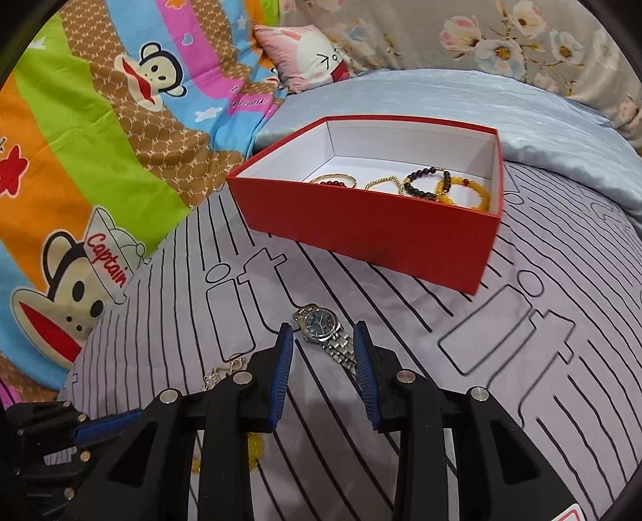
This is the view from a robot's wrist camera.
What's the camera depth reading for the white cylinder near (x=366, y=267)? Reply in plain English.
I can't see the white cylinder here.
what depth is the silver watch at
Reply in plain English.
The estimated depth of the silver watch from the camera is 6.0 inches.
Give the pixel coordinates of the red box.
(x=361, y=231)
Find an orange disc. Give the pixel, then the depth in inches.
I don't see an orange disc.
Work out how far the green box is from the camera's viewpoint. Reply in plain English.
No green box in view, so I can't say.
